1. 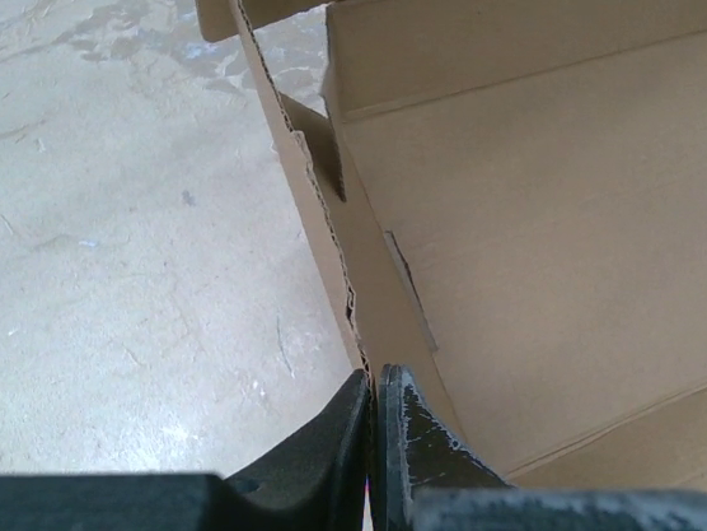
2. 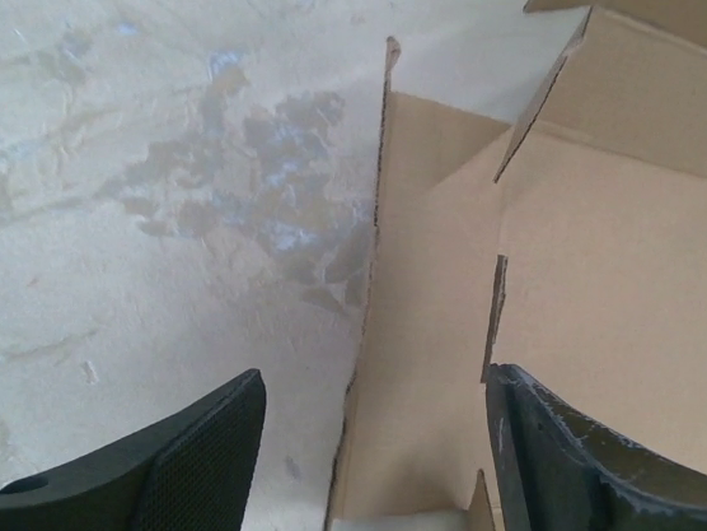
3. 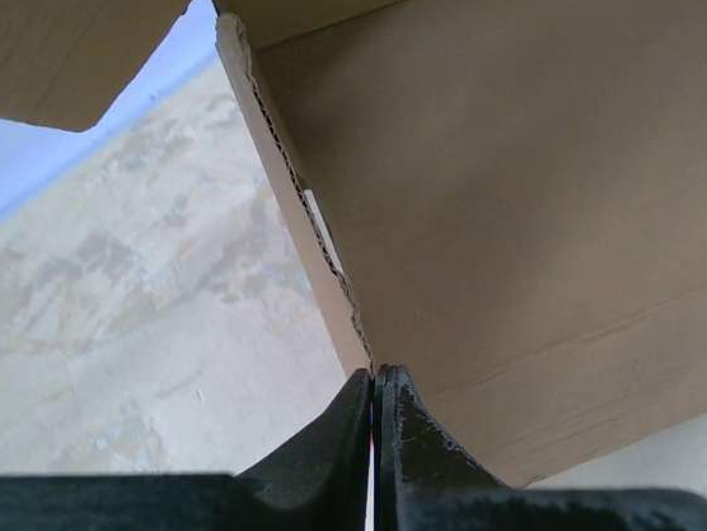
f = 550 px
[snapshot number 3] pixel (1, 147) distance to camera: 0.48 m
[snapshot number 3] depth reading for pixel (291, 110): 0.23 m
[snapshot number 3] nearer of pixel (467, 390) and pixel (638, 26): pixel (638, 26)
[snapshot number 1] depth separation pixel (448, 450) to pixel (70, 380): 0.17 m
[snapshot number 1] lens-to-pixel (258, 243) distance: 0.28 m
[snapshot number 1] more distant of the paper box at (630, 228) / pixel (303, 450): the paper box at (630, 228)
